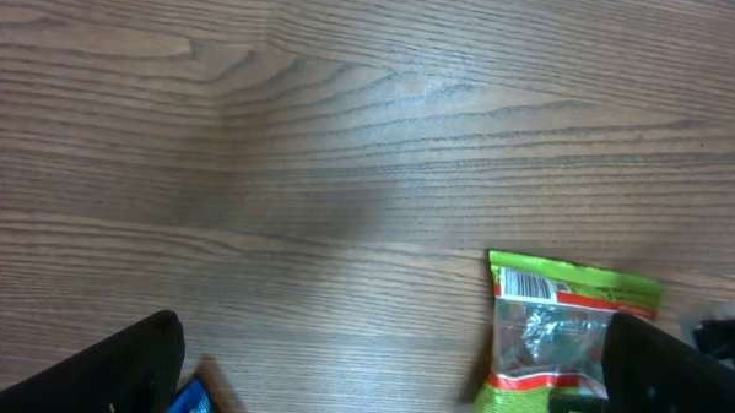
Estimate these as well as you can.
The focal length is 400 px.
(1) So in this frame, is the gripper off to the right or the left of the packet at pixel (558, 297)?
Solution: Left
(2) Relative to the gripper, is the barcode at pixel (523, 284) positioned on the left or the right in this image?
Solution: Right
